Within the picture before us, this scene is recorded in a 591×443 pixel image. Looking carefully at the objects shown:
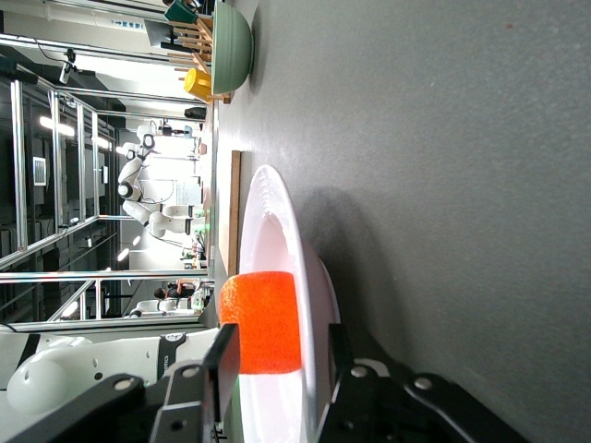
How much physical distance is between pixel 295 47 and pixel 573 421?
0.960 ft

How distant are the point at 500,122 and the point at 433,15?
5.3cm

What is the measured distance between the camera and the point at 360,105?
6.83 inches

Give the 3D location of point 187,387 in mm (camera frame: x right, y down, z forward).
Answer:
(-34, 50, 109)

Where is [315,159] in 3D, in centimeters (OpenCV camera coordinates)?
(1.1, -4.2, 23.8)

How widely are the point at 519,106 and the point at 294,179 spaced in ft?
0.678

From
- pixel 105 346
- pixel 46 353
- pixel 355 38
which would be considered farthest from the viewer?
pixel 105 346

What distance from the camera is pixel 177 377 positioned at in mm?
115

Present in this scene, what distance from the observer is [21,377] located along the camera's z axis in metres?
0.622

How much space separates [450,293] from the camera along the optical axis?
11.0 centimetres

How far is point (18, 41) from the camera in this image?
168.9 cm

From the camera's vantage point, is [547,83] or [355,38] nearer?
[547,83]

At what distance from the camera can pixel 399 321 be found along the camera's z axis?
0.137m

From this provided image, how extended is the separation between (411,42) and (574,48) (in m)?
0.067

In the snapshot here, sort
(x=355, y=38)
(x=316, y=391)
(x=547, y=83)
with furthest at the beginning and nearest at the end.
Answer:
(x=355, y=38)
(x=316, y=391)
(x=547, y=83)

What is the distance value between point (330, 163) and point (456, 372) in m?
0.135

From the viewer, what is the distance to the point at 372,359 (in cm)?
15.6

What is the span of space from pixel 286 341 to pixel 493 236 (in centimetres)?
11.8

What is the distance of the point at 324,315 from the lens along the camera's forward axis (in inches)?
6.39

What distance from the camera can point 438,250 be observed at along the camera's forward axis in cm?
11.7

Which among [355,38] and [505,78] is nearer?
[505,78]

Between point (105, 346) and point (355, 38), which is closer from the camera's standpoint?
point (355, 38)

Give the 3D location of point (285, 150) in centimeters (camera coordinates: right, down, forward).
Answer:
(-1.1, -6.3, 31.5)
